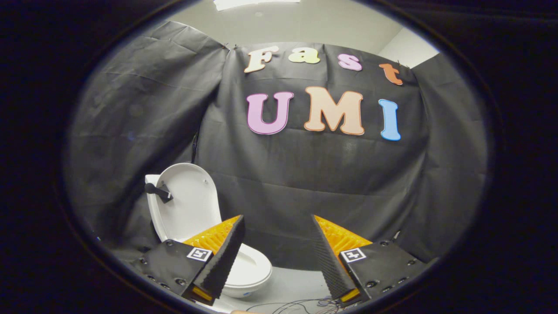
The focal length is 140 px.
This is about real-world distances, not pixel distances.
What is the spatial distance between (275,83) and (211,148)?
24.78 inches

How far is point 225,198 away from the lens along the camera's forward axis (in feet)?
2.735

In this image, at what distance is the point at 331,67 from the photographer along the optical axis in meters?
0.704

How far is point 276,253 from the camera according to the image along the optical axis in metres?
0.761

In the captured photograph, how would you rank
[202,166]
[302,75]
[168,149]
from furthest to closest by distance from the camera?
1. [202,166]
2. [302,75]
3. [168,149]

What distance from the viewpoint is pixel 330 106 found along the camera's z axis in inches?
27.89

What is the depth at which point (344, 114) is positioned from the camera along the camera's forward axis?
697 mm

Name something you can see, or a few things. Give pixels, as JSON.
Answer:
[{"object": "bowl", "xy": [250, 271]}, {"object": "toilet lid", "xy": [187, 203]}]

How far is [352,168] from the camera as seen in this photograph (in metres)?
0.705

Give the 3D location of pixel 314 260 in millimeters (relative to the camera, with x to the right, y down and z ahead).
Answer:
(209, 739, 715)

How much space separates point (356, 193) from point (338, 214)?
171mm

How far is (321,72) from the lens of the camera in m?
0.715

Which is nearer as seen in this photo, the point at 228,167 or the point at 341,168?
the point at 341,168

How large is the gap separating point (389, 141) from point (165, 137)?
1298mm

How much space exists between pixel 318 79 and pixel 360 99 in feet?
0.953

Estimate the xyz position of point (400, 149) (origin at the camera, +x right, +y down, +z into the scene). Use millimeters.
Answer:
(714, -90, 642)

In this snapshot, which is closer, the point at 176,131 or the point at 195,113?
the point at 176,131

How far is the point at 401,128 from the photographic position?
63.3cm
